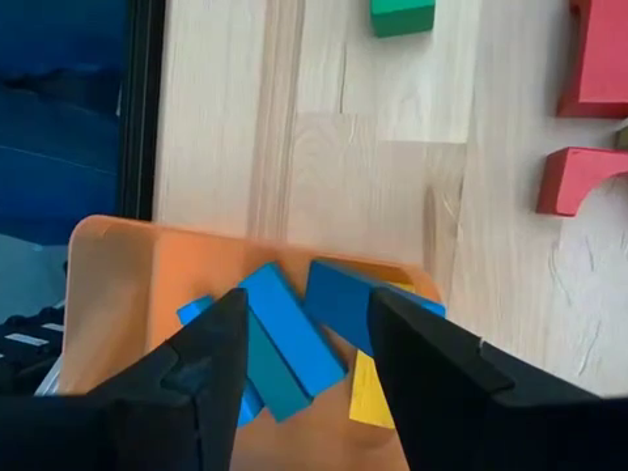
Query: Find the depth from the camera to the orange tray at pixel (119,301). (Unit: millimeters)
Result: 256 mm from the camera.
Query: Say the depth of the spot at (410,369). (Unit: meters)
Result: Roughly 0.089 m from the viewpoint.
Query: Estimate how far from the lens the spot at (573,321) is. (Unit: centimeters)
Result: Close to 22.0 cm.
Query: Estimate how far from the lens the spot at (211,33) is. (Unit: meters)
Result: The camera is 0.258 m from the spot at (211,33).
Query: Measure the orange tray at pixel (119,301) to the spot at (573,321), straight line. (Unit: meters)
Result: Somewhere around 0.251 m.
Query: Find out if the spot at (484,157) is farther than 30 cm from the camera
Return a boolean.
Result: False
